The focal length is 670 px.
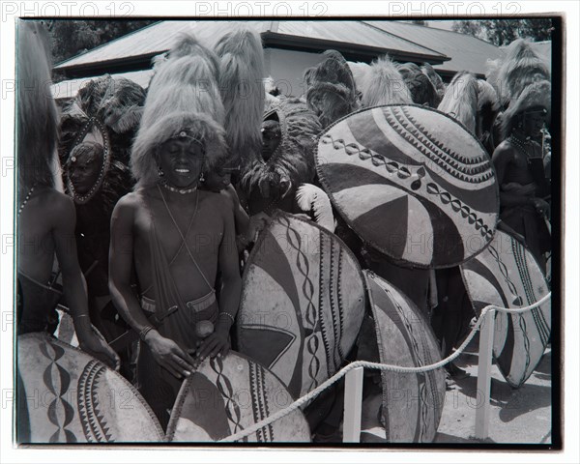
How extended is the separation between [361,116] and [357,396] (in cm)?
136

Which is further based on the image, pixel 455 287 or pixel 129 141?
pixel 455 287

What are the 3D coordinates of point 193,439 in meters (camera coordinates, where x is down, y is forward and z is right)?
(0.96, 3.10, -0.44)

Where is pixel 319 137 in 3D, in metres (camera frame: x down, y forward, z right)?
(-0.46, 3.31, 0.15)

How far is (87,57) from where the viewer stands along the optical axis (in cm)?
307

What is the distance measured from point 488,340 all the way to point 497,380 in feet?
1.82

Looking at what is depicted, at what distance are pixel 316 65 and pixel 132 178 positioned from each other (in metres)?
1.03

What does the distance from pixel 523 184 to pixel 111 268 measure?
7.37 feet

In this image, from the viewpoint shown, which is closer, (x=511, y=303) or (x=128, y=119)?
(x=128, y=119)

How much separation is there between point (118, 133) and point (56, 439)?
145 centimetres

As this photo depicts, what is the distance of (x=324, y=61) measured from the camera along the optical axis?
3.25 metres

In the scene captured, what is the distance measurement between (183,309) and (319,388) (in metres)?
0.72

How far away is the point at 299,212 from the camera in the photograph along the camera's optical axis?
10.8 ft

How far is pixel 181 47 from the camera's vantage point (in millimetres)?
3051

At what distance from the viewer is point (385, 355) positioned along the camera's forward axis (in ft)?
10.7

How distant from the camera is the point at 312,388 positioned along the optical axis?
10.8 feet

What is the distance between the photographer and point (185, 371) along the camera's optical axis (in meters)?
3.07

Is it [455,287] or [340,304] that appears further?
[455,287]

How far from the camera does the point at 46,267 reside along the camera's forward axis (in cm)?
309

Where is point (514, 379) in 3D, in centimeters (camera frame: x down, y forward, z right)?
(87, 396, 132)

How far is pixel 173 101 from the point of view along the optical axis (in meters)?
3.00
